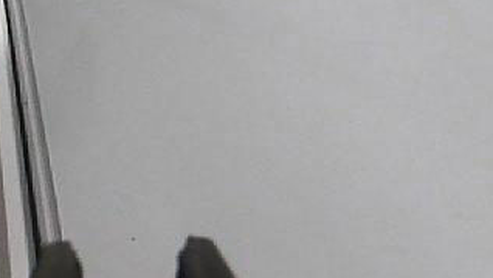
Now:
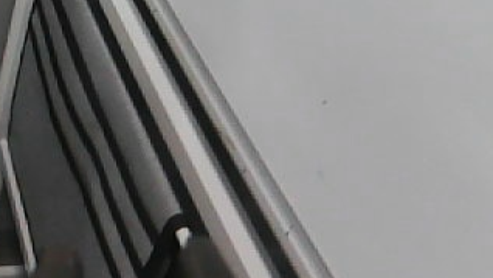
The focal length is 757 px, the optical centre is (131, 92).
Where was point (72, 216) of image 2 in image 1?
out of view
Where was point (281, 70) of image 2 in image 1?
[108, 196]
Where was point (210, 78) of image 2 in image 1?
[50, 184]
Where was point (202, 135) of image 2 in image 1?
[29, 238]
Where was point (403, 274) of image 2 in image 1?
out of view
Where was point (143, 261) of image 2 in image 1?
out of view
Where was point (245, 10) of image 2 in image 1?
[97, 128]
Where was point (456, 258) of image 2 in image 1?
out of view
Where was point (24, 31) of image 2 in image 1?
out of view
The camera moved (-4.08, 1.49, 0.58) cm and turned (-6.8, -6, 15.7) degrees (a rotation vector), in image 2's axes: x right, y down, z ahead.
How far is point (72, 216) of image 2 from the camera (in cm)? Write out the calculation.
Same point in image 1: out of view, so can't triangulate
Depth: about 70.4 cm
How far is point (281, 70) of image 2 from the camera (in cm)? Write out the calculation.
Same point in image 1: (108, 196)
Lens distortion: small
Without the rotation = (108, 196) rotated by (6.8, 6, -15.7) degrees = (203, 98)
Disparity in x = 203 - 281 = -78 px
Pixels from centre = 203 - 131 = 72 px
Depth = (focal length * move right - pixels from centre * move ahead) / disparity = (757 * (-4.08) - 72 * 0.58) / (-78) = (-3088.56 - 41.76) / (-78) = -3130.32 / (-78) = 40.1 cm
